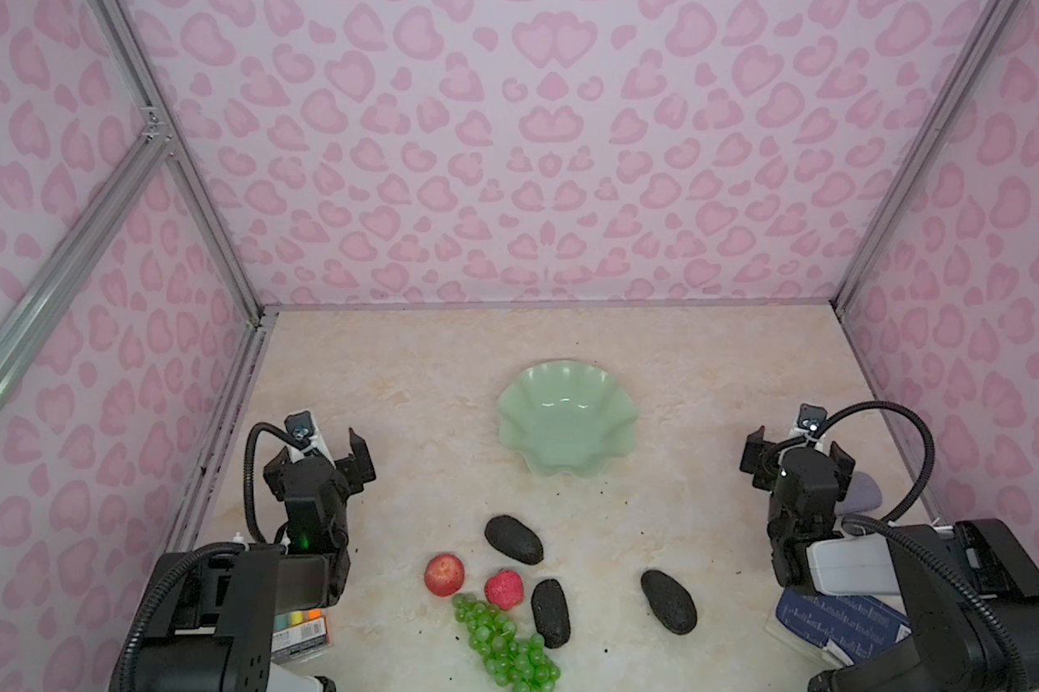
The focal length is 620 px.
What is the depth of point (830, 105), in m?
0.957
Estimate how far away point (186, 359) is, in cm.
106.0
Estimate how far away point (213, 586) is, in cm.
51.2
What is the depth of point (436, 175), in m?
1.052
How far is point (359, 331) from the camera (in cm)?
121.0
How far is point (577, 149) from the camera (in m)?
1.018
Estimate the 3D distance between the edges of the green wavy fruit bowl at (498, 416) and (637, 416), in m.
0.229
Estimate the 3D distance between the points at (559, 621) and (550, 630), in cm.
1.6
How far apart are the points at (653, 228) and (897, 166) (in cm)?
41.0
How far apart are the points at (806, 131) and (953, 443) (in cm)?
54.7
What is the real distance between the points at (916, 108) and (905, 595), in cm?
80.0
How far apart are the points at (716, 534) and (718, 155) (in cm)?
60.9
